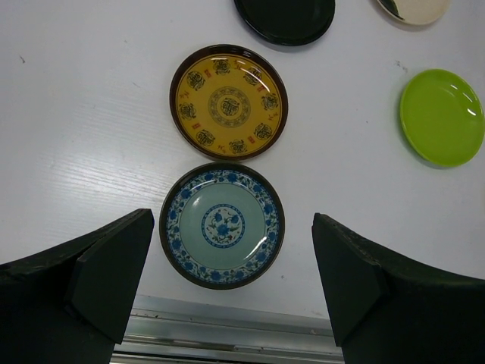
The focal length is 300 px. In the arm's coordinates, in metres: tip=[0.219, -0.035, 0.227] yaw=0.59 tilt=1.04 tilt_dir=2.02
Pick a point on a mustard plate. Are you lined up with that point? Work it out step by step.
Mustard plate: at (229, 101)
Where the gripper would land if lowered straight down: (196, 223)
Offset right in the image ≈ 0.037 m
Offset up in the image ≈ 0.156 m
Image right, in the arm's axes = (cos(yaw), sin(yaw)) = (cos(0.59), sin(0.59)) = (0.831, 0.556)
Image up, in the arm's axes = (-sin(yaw), cos(yaw)) = (-0.556, 0.831)
Move = offset right × image right + offset up × image up = 0.037 × (0.831, 0.556) + 0.156 × (-0.556, 0.831) = (-0.056, 0.150) m
Target = tip + move = (0.219, -0.035) + (-0.056, 0.150) = (0.163, 0.115) m
Distance to move = √((-0.056)² + 0.150²) = 0.160 m
Lined up (within 0.02 m)? 0.160 ≥ 0.02, so no
